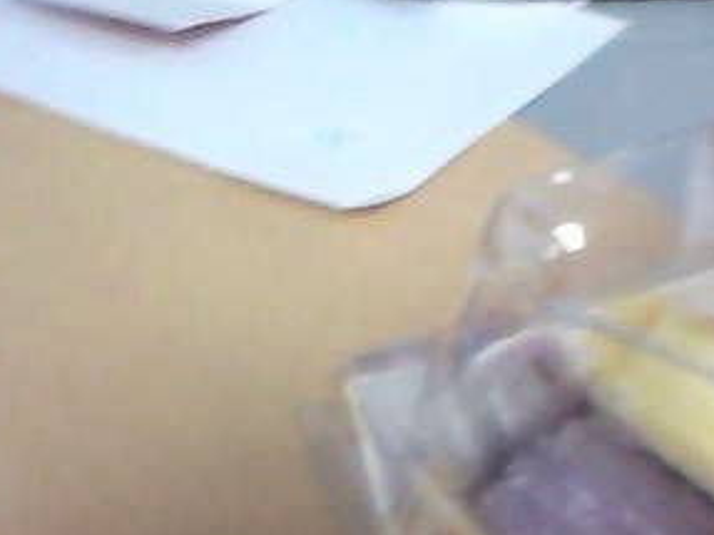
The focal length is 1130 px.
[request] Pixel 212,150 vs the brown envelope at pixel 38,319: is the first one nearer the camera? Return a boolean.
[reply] false
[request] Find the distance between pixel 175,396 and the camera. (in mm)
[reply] 180 millimetres
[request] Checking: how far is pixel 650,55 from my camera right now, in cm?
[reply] 29.7 centimetres
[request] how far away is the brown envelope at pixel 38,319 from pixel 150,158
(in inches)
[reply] 2.1 inches
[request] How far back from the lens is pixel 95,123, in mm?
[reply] 245 millimetres
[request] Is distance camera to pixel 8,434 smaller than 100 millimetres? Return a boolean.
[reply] false
